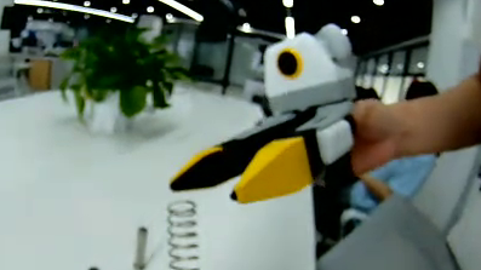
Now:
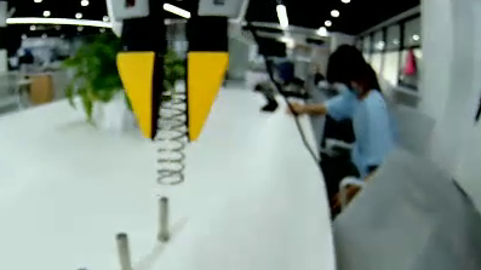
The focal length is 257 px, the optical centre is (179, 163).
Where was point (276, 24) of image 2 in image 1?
[283, 36]
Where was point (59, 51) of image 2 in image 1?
[64, 37]
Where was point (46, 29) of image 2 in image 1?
[53, 14]
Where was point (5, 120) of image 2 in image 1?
[0, 106]
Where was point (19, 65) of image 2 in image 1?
[22, 47]
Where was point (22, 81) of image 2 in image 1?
[22, 65]
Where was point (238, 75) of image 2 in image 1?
[237, 82]
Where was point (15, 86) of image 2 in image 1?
[13, 69]
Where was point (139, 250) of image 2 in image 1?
out of view
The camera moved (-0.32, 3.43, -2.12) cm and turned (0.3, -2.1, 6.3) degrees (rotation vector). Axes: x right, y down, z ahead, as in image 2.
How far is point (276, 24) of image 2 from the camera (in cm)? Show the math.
Match in image 1: (283, 36)
Lens distortion: too large to triangulate
Depth ≈ 490.0 cm
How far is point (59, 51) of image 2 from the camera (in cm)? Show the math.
Match in image 1: (64, 37)
Lens distortion: too large to triangulate
Depth ≈ 498.9 cm
